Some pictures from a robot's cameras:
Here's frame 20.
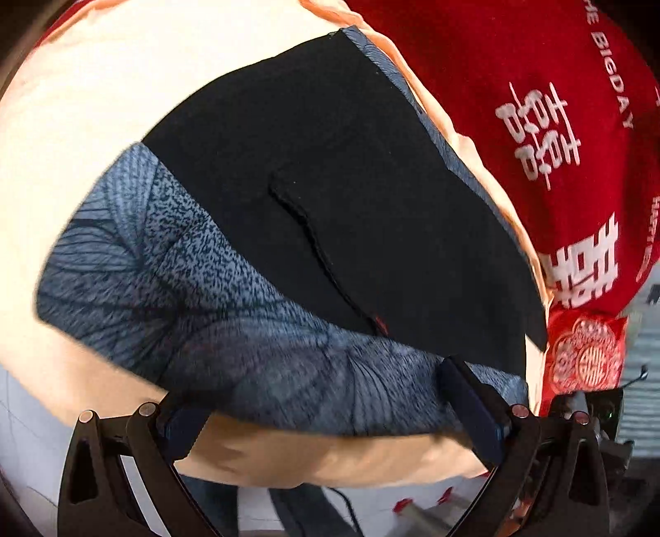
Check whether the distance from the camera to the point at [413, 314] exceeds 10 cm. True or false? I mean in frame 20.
true

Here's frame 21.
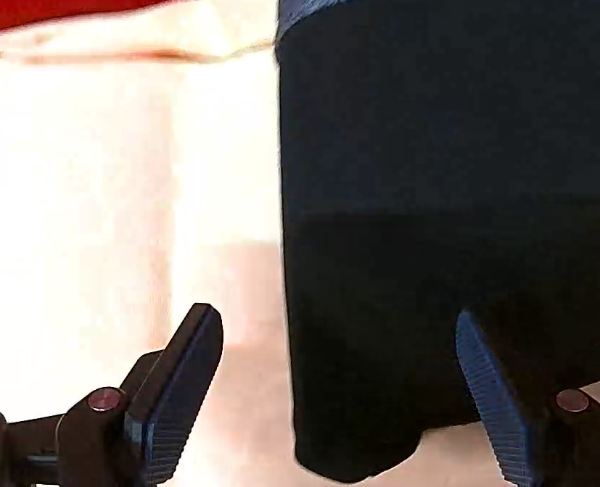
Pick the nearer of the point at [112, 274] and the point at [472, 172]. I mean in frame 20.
the point at [112, 274]

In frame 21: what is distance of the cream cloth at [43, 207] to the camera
roughly 25.5 cm

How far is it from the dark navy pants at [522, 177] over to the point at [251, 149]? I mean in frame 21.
roughly 15.9 cm

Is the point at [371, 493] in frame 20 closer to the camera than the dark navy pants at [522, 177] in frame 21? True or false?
false

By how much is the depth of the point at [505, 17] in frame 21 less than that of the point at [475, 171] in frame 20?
18.9 cm

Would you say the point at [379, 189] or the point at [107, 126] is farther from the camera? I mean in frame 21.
the point at [107, 126]

